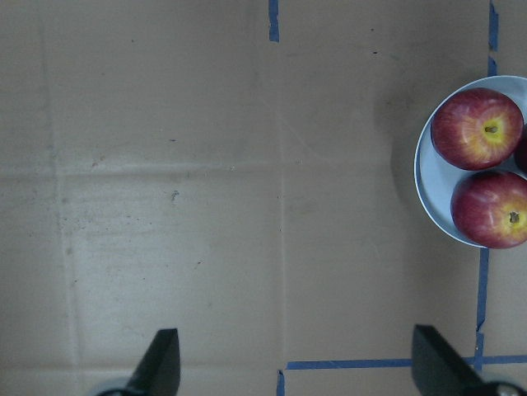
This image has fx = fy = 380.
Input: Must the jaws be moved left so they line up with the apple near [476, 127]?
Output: No.
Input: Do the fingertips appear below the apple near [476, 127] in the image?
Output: Yes.
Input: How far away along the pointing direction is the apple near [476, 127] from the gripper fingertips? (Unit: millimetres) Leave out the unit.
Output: 201
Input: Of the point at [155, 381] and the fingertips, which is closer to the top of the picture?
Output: The fingertips.
